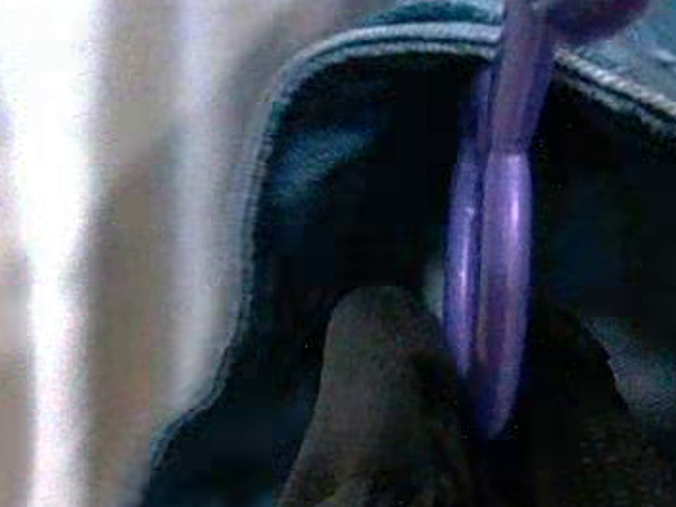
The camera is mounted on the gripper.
Say the depth of pixel (312, 498). In cm, please.
6.3 cm.
In terms of distance to the camera, which is greater: pixel (492, 323) or pixel (260, 296)?
Pixel (260, 296).
Out of pixel (602, 434) and pixel (292, 175), which is closer in?
Pixel (602, 434).
Compute the depth of pixel (665, 129) in camera coordinates. In cm, please.
6.7 cm.
What is the direct line distance between pixel (292, 175) and pixel (312, 498)? In cm, please.
4.3 cm.
What's the 3D distance pixel (260, 296) to pixel (665, 129)? In cm, please.
5.7 cm.
Need depth of pixel (490, 221) from the camera. In cm, please.
6.9 cm.
